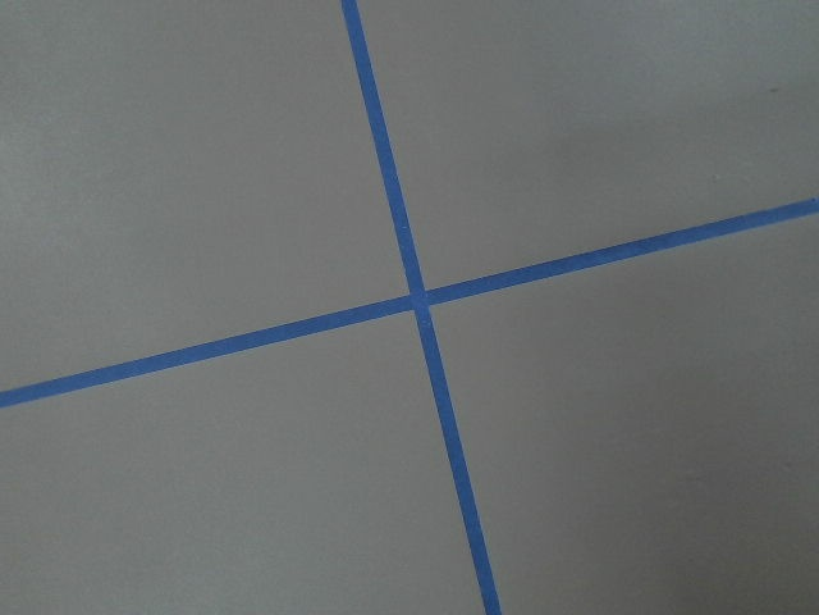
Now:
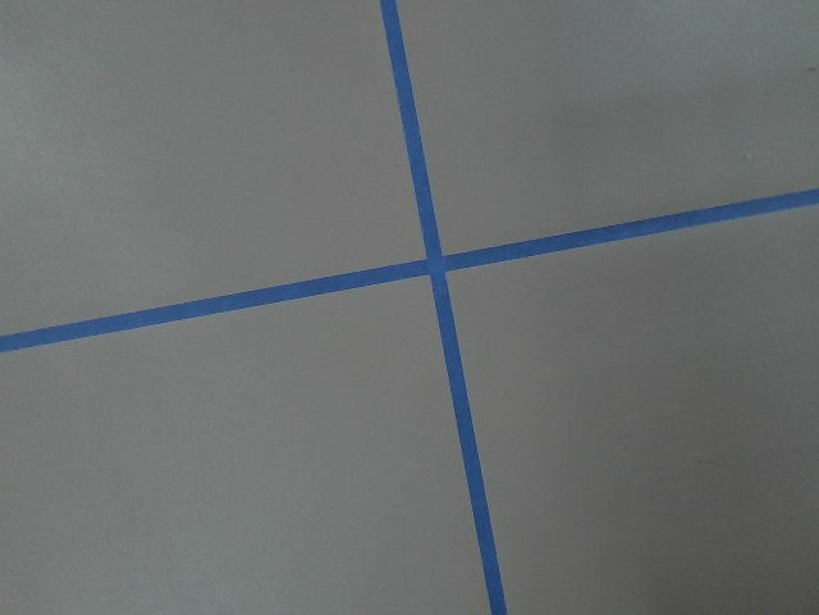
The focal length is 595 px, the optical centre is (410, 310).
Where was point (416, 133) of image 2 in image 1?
[393, 175]
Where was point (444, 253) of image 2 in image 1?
[427, 287]
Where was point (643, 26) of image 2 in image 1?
[606, 59]
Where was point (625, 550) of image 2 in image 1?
[622, 572]
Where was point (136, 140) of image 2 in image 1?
[125, 196]
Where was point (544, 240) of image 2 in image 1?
[523, 270]
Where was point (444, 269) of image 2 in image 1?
[428, 303]
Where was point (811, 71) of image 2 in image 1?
[774, 91]
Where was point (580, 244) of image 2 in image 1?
[558, 272]
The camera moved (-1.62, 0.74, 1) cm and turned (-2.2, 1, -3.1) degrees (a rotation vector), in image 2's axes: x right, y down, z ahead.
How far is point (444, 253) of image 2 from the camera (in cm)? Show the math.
In image 1: (427, 287)
Lens distortion: small
With the camera's turn undone = (427, 287) rotated by (2.2, -1, 3.1) degrees = (418, 265)
Shift in x = 418 - 444 = -26 px
Pixels from centre = 418 - 410 = 8 px
Depth = (focal length · move right - pixels from centre · move ahead) / shift = (595 · (-1.62) - 8 · 1) / (-26) = (-963.9 - 8) / (-26) = -971.9 / (-26) = 37.4 cm
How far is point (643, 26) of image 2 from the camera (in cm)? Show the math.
In image 1: (606, 59)
Lens distortion: small
With the camera's turn undone = (606, 59) rotated by (2.2, -1, 3.1) degrees = (612, 44)
Shift in x = 612 - 643 = -31 px
Pixels from centre = 612 - 410 = 202 px
Depth = (focal length · move right - pixels from centre · move ahead) / shift = (595 · (-1.62) - 202 · 1) / (-31) = (-963.9 - 202) / (-31) = -1165.9 / (-31) = 37.6 cm
